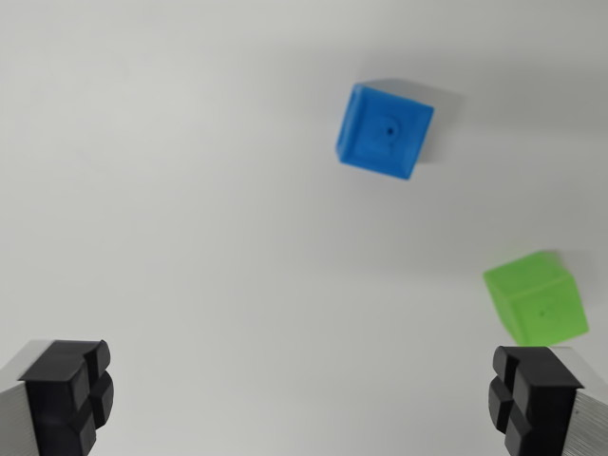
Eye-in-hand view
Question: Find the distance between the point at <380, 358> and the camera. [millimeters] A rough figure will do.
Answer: ~454 millimetres

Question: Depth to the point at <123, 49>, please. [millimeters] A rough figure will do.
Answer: ~374 millimetres

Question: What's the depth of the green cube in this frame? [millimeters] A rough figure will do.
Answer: ~375 millimetres

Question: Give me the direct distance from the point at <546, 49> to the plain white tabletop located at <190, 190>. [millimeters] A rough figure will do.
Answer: ~303 millimetres

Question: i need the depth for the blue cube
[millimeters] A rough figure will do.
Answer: ~343 millimetres

